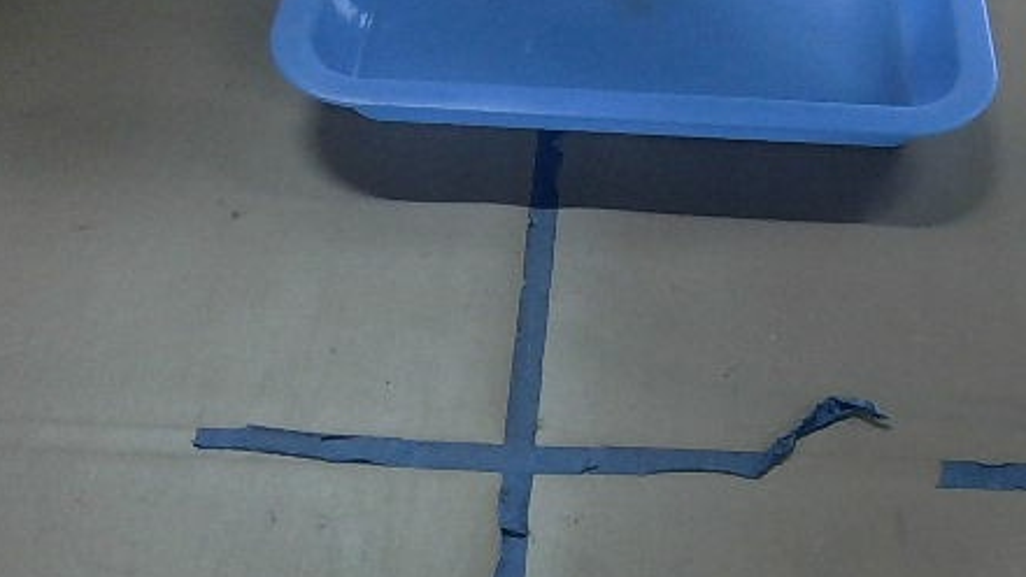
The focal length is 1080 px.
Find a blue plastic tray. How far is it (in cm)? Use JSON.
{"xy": [741, 8], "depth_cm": 45.5}
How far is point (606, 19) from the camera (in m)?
0.448
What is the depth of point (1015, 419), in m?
0.360
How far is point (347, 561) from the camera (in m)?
0.326
